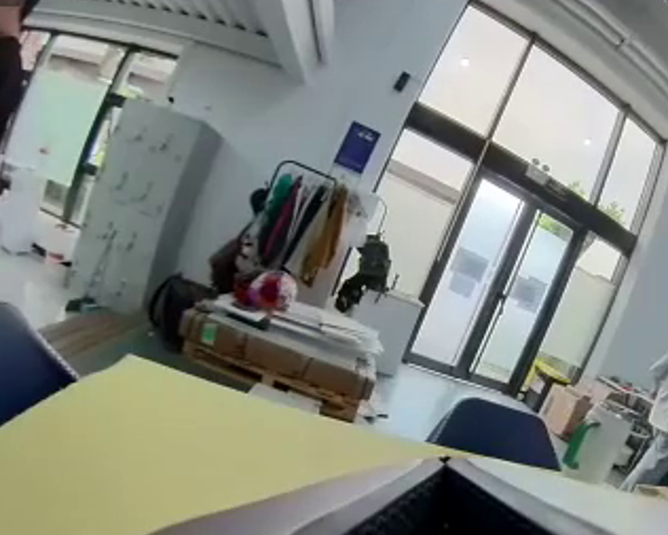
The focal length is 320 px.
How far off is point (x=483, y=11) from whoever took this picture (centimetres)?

315.2 cm

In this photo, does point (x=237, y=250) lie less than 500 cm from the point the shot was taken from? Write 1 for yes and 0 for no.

1

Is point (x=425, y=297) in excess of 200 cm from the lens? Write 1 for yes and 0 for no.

1

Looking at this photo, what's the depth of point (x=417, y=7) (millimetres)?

2938 mm

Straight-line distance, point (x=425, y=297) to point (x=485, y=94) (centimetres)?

245.6 cm

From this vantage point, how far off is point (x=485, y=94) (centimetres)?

320.9 cm

